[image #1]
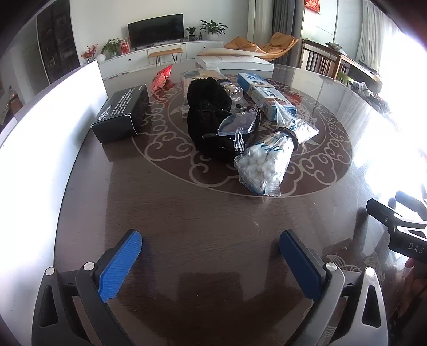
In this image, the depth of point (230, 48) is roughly 150.3 centimetres.
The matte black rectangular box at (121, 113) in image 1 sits 16.0 centimetres from the camera.
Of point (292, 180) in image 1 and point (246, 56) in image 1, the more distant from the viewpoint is point (246, 56) in image 1.
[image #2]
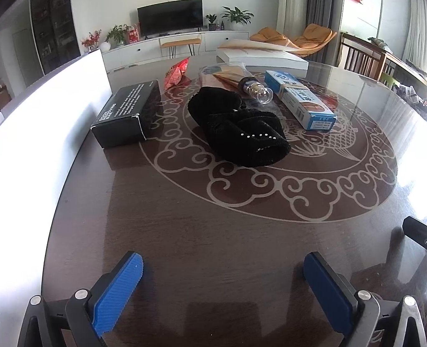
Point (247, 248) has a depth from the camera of 11.4 centimetres.
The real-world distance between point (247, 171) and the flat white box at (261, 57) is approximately 35.4 centimetres.
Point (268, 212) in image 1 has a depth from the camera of 12.7 centimetres.
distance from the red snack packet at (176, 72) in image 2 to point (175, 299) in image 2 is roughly 30.4 centimetres
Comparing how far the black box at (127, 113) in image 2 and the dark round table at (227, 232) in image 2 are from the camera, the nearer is the dark round table.
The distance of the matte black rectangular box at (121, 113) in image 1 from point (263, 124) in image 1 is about 17.8 centimetres.
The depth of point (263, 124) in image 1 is 19.8 centimetres.
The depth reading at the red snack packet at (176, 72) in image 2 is 28.0 centimetres.
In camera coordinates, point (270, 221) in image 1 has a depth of 12.2 centimetres.
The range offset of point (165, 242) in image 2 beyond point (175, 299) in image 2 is 2.6 centimetres.
